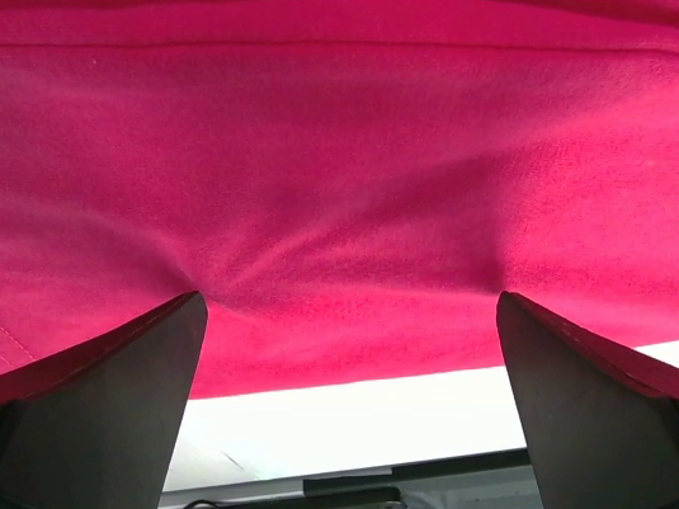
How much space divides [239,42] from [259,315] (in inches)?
3.32

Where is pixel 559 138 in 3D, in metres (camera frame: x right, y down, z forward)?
(0.049, -0.026, 0.108)

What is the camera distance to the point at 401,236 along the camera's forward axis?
13.1 cm

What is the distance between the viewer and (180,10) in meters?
0.09

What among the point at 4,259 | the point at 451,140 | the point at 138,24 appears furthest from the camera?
the point at 4,259

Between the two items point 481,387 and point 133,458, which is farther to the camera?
point 481,387

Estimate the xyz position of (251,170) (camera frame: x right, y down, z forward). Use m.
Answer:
(-0.020, -0.019, 0.115)

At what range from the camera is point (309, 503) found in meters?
0.37

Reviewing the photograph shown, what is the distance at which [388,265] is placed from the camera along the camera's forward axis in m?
0.14

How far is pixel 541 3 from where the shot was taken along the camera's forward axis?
0.288ft

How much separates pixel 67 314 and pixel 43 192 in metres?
0.05

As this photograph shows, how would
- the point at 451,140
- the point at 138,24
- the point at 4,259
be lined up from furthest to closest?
1. the point at 4,259
2. the point at 451,140
3. the point at 138,24

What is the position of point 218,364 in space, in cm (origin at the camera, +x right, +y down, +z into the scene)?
(-4.2, 3.9, 17.6)

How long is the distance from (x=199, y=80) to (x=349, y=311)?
0.269 feet

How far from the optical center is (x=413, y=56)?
93 mm

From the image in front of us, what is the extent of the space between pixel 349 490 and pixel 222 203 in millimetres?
302

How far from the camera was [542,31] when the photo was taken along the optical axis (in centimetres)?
9.0

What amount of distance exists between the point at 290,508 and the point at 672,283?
0.32 meters

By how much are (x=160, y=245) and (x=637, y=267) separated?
0.428 ft

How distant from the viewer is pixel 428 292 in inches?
5.79

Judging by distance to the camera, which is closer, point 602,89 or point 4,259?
point 602,89

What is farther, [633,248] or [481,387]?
[481,387]

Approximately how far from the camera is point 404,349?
173 millimetres
